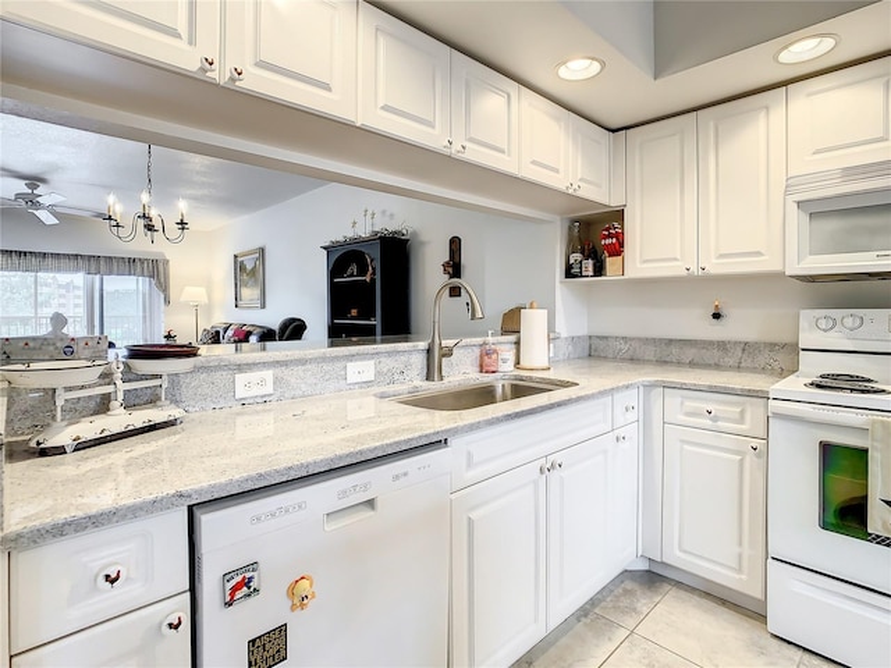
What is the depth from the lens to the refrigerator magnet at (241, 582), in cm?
84.9
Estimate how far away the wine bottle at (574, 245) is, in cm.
269.5
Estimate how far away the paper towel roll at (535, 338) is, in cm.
228.9
